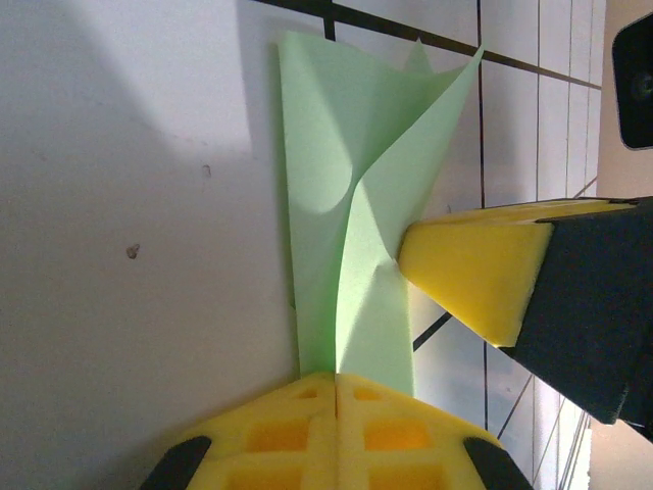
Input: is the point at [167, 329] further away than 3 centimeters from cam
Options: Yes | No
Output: Yes
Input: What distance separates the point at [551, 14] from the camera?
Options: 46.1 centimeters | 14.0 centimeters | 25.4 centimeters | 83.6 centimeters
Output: 25.4 centimeters
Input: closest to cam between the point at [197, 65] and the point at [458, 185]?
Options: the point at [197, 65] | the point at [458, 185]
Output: the point at [197, 65]
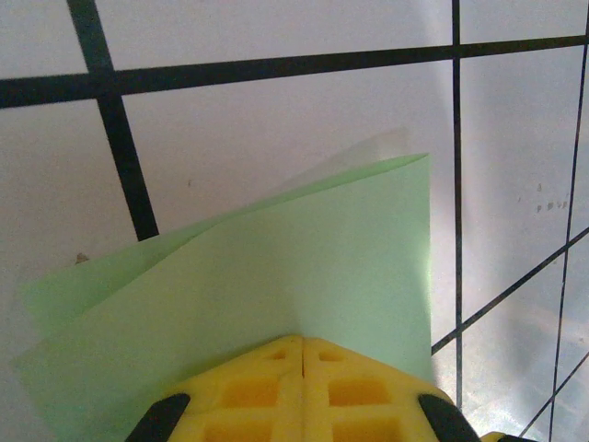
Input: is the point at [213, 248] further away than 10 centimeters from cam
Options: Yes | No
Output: No
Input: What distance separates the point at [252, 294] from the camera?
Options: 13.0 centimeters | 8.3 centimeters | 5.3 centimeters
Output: 8.3 centimeters
